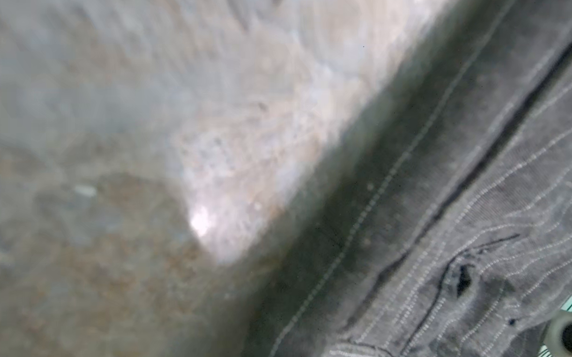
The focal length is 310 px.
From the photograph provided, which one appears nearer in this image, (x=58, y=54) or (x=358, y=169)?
(x=58, y=54)

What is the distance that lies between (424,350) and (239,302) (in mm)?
85

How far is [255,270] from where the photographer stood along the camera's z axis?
0.063m

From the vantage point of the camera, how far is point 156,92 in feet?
0.127

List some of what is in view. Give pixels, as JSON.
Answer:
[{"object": "striped cloth", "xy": [440, 263]}]

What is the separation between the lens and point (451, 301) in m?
0.107

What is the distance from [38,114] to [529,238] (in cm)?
14.2

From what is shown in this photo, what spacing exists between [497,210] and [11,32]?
10.6cm

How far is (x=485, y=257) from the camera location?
0.107 m

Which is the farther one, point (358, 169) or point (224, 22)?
point (358, 169)

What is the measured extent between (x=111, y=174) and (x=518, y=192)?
0.330ft

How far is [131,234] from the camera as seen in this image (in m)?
0.044

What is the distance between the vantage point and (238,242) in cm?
5.6

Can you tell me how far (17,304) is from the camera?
0.039 meters

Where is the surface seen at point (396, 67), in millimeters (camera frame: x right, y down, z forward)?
(19, -18, 57)

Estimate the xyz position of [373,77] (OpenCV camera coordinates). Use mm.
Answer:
(15, -16, 56)

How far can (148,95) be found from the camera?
38mm

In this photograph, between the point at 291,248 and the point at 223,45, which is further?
the point at 291,248
